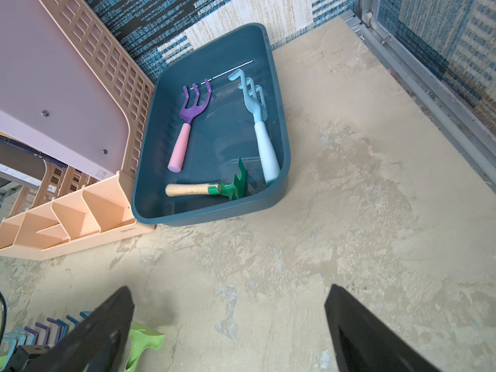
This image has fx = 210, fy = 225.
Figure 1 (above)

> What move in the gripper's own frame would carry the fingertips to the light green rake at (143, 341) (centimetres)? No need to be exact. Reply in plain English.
11 cm left, 19 cm down and 9 cm forward to reach the light green rake at (143, 341).
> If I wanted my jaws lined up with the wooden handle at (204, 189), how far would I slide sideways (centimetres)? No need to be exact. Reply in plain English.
For the wooden handle at (204, 189): 5 cm left.
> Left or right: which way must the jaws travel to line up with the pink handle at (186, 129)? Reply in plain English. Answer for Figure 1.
The answer is left.
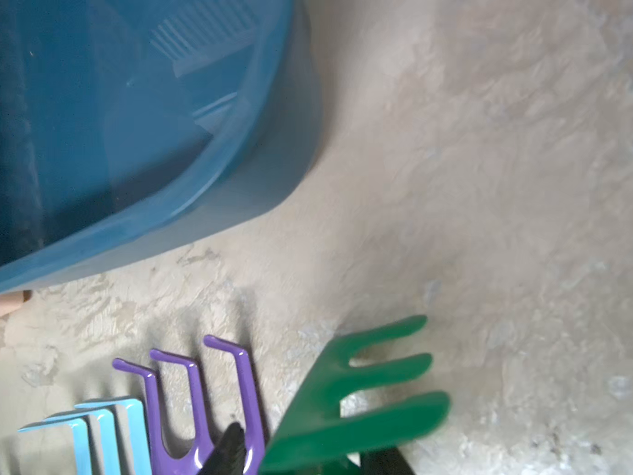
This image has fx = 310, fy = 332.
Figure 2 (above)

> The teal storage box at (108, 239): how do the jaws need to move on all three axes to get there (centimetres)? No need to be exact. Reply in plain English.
Move the gripper 6 cm left, 6 cm up and 2 cm forward.
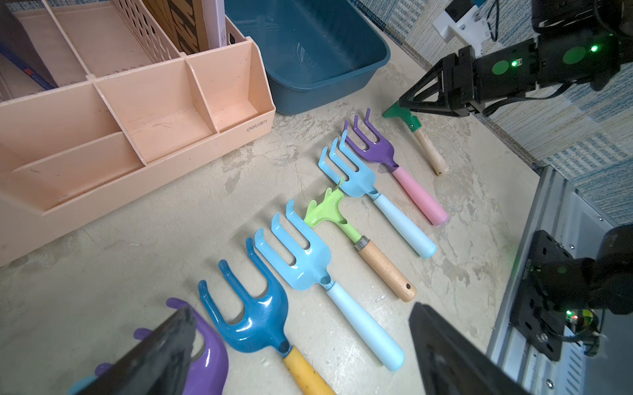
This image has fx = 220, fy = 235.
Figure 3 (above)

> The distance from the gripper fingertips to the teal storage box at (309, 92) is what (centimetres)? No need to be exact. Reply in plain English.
It's 27 cm.
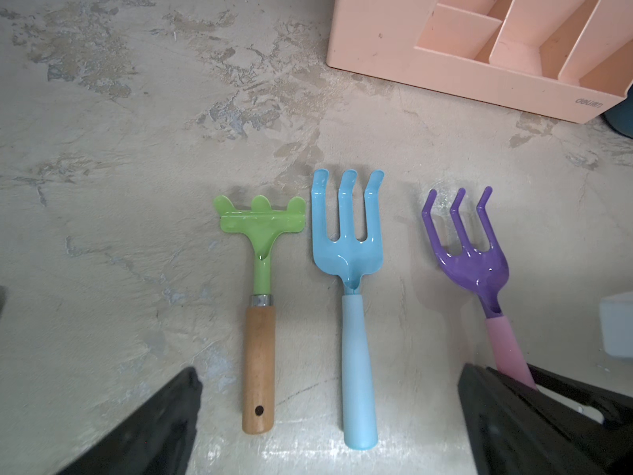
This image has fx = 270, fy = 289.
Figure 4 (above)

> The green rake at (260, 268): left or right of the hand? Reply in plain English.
Left.
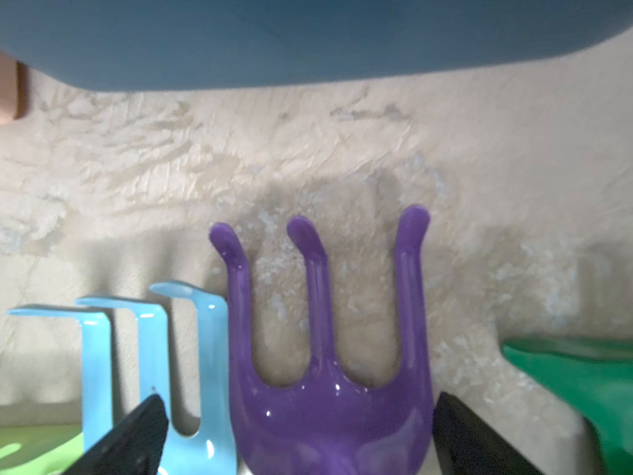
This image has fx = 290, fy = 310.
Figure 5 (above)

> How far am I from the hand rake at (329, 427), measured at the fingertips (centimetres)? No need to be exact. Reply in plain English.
roughly 1 cm
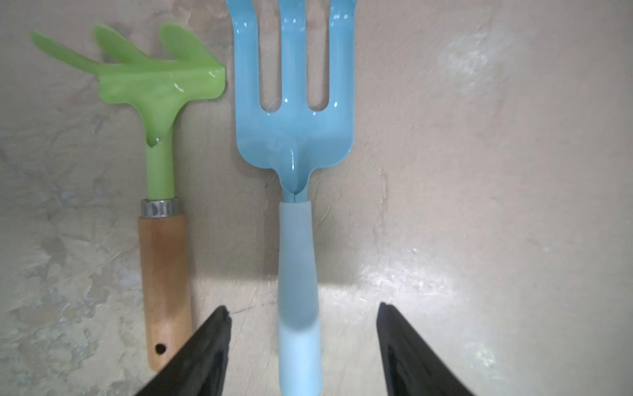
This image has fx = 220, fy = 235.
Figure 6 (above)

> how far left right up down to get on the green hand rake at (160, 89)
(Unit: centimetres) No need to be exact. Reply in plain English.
8 cm left and 8 cm up in the tool frame.
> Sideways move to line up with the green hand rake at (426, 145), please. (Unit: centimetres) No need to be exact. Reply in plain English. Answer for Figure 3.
Roughly 22 cm right for the green hand rake at (426, 145).
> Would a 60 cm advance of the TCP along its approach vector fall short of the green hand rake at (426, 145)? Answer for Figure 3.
no
